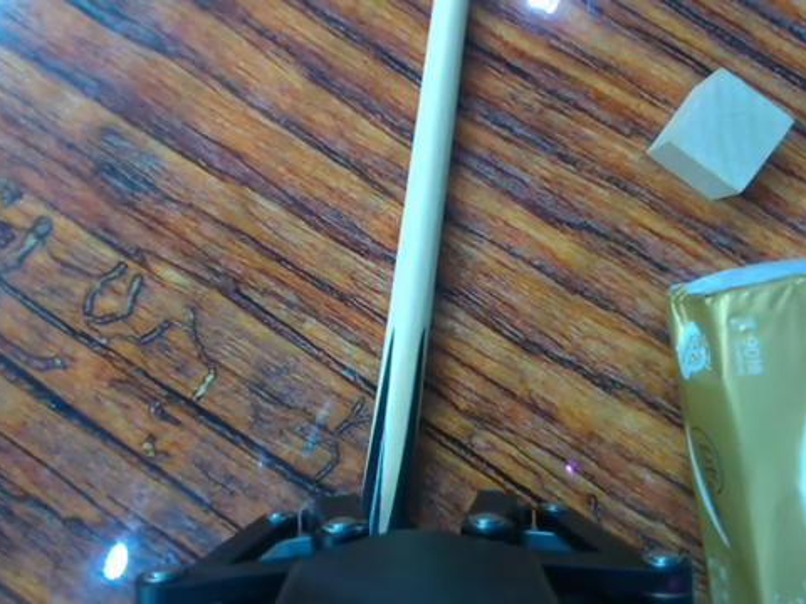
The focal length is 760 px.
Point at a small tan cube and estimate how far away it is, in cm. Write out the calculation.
Pixel: (716, 143)
Endpoints: (686, 183), (754, 91)
Size in pixels = sqrt((754 - 686)**2 + (183 - 91)**2) = 114 px
Physical size ~ 3.7 cm
Depth = focal length * physical size / size in pixels = 760 * 3.7 / 114 = 24.7 cm
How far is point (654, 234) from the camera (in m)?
0.284
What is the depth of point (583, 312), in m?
0.285
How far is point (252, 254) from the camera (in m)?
0.288
